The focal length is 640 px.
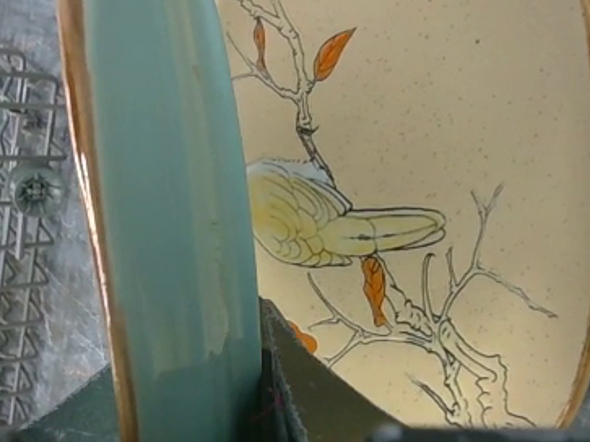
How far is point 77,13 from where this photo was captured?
62mm

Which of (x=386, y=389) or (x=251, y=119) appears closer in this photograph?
(x=386, y=389)

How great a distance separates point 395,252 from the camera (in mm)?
196

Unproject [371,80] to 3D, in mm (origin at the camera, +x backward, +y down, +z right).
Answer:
(-198, -43, 23)

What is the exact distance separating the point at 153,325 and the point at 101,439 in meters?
0.015

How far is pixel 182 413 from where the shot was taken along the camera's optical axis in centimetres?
7.3

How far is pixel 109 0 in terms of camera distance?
0.064 metres

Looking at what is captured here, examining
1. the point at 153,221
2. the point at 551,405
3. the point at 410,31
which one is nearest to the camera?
the point at 153,221

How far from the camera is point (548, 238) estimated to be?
0.155 metres

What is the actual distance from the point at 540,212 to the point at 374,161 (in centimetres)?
5.7

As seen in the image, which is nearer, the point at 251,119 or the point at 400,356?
the point at 400,356

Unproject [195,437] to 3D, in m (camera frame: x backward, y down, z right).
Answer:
(-0.075, 0.026, -0.012)

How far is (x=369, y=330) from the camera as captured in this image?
20.4 cm

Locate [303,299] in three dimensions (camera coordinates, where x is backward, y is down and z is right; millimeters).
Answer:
(-225, 28, 2)

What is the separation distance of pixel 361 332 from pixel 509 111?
0.271 ft

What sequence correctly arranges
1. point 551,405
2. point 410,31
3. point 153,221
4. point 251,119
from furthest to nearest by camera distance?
point 251,119
point 410,31
point 551,405
point 153,221

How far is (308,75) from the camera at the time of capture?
0.714ft

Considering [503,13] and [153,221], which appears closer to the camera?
[153,221]

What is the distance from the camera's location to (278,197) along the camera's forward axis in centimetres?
23.3

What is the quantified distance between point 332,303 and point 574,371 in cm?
8.8

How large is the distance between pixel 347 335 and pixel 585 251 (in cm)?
8.9

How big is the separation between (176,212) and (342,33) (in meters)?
0.150

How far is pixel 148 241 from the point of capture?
66mm
